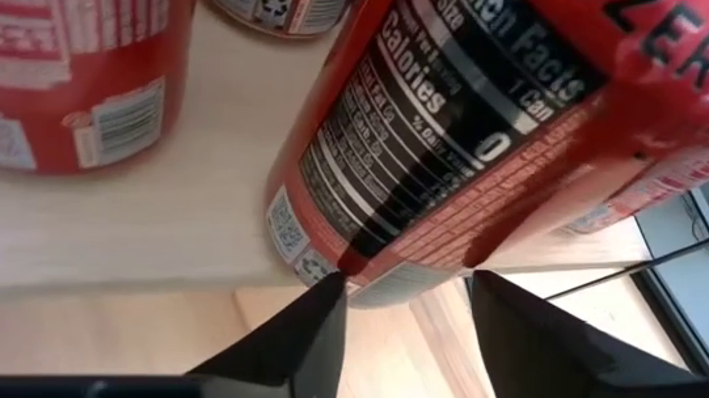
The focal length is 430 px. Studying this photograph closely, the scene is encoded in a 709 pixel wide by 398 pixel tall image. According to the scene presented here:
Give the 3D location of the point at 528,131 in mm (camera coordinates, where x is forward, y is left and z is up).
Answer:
(68, -29, 11)

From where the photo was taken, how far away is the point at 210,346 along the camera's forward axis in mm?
249

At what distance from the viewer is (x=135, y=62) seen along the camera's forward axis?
0.09m

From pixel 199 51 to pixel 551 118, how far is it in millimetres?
132

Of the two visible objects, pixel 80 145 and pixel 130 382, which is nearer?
pixel 130 382

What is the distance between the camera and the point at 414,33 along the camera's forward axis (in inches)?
2.83

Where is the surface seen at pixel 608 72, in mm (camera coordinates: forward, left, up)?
(58, -36, 18)

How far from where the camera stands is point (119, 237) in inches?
4.64

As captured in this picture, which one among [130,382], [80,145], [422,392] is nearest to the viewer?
[130,382]

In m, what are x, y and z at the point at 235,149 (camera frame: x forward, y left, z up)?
(0.143, 0.039, 0.016)

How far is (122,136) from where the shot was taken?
0.359 feet

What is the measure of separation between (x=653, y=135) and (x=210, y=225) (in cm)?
11.3

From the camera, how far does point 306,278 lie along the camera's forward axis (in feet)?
0.40

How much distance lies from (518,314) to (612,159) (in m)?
0.03

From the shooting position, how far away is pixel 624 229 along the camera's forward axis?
0.707 ft

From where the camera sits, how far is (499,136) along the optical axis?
7.1 centimetres

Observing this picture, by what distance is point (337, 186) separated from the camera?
0.10 m

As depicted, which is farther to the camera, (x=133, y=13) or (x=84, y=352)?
(x=84, y=352)

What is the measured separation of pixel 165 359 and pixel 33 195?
154mm

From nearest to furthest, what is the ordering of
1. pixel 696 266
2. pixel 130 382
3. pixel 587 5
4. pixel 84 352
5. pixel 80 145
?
pixel 130 382 < pixel 587 5 < pixel 80 145 < pixel 84 352 < pixel 696 266

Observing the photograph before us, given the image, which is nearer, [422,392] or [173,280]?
[173,280]

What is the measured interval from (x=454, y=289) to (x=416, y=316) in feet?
0.15

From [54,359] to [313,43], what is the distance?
0.664ft
